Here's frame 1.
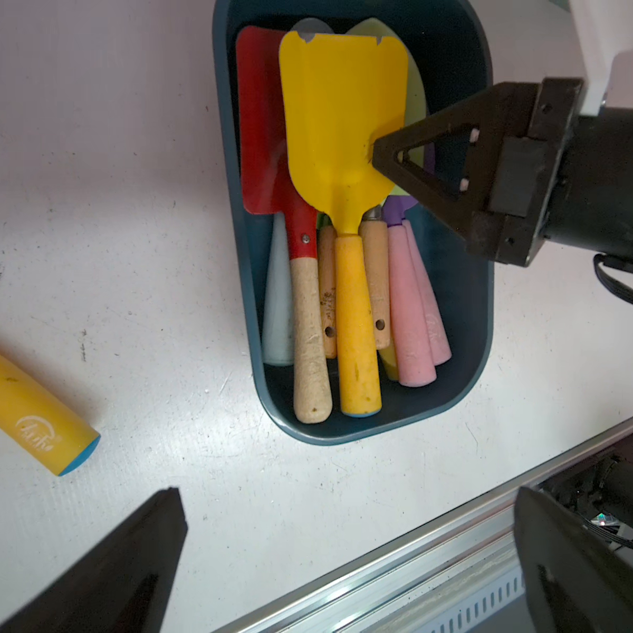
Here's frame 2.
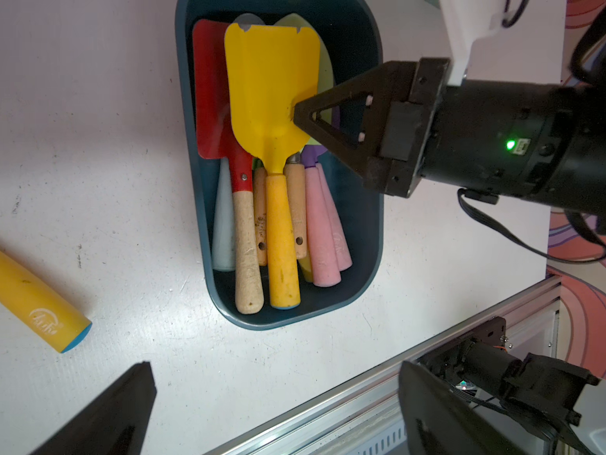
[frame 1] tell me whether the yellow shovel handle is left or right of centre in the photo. left
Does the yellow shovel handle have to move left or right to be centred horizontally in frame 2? right
